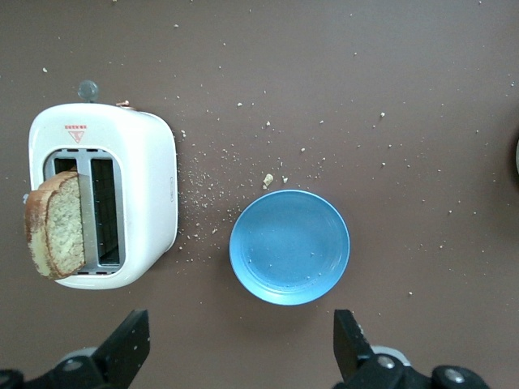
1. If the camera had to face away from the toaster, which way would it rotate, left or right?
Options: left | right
right
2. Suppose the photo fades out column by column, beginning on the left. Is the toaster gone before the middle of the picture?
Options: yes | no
yes
